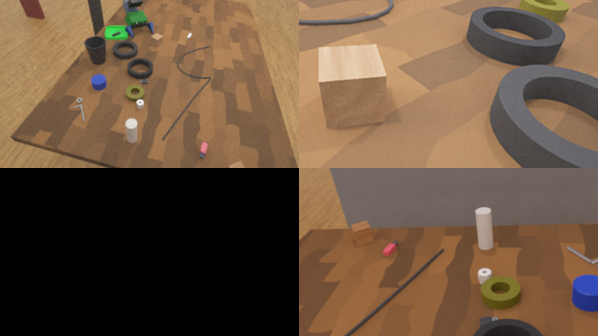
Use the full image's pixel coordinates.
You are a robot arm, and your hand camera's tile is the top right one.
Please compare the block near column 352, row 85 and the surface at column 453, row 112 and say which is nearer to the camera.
The block near column 352, row 85.
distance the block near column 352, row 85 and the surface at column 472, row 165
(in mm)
Around 91 mm.
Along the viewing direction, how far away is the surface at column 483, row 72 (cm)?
The surface at column 483, row 72 sits about 25 cm away.
